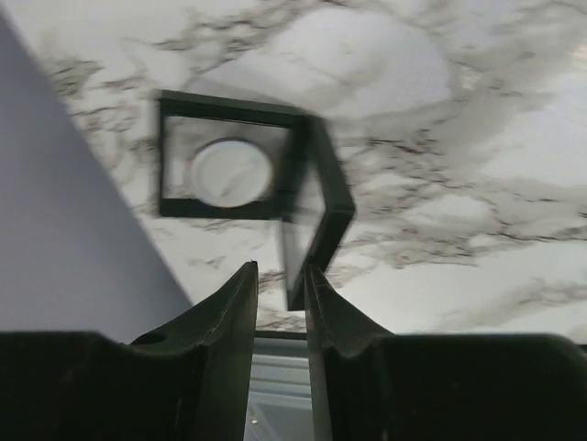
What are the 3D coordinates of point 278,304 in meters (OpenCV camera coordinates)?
(-0.013, 0.060, 0.273)

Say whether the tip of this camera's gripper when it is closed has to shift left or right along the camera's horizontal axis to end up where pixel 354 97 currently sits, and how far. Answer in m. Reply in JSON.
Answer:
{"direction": "right", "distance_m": 0.033}

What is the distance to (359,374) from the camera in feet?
0.139

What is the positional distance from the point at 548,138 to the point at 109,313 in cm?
30.9

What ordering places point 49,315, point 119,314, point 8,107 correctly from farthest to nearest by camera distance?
1. point 119,314
2. point 49,315
3. point 8,107

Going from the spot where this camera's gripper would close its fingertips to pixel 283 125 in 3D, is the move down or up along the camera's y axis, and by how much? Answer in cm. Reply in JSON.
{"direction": "up", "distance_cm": 6.6}

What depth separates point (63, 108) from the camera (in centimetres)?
20.5

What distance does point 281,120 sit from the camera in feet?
0.555

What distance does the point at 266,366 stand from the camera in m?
0.340

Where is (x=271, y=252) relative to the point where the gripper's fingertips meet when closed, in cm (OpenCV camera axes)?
(-1.0, -0.1, 8.9)

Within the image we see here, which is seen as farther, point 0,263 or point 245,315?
point 0,263

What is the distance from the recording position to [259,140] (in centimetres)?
17.9

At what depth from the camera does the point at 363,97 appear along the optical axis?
6.34 inches

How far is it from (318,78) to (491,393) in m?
0.153

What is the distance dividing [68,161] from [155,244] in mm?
79

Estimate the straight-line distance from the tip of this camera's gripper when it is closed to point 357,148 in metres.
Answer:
0.073

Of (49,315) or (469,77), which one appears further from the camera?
(49,315)

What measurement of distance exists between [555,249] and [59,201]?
1.016 feet

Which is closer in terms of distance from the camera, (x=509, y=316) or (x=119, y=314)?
(x=509, y=316)

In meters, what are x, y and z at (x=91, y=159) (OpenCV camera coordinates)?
(-0.130, -0.041, 0.225)

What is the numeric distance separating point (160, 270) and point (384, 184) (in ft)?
0.620

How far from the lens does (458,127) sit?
0.159 m

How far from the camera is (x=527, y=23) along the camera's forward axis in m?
0.130

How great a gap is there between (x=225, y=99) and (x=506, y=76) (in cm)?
11.9

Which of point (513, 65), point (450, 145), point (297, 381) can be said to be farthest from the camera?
point (297, 381)

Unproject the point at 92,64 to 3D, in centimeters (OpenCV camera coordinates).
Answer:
(-10.5, -8.2, 18.3)

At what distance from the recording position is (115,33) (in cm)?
17.0
